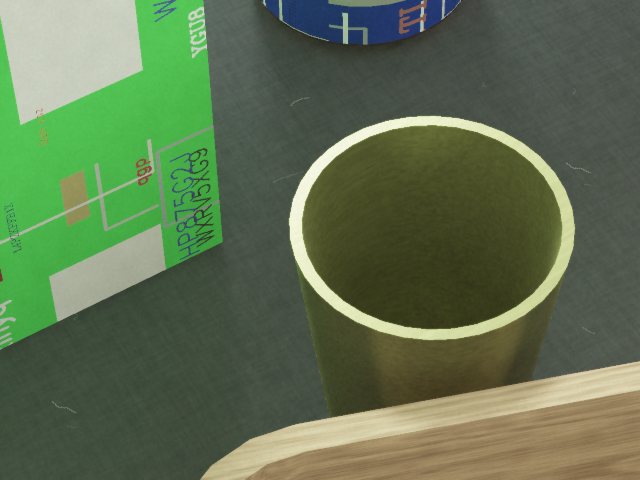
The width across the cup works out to 6.9 cm.
